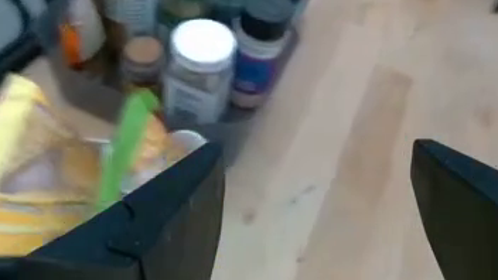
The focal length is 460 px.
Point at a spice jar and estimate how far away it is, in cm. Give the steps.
Pixel: (201, 62)
Endpoints: (168, 67), (230, 78)
Apparent size = sqrt((230 - 168)^2 + (78 - 67)^2) = 63 px
True size ≈ 4.8 cm
Depth = focal length * true size / apparent size = 460 * 4.8 / 63 = 35.0 cm
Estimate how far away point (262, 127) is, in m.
0.435
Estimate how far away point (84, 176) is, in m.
0.273
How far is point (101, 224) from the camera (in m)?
0.066
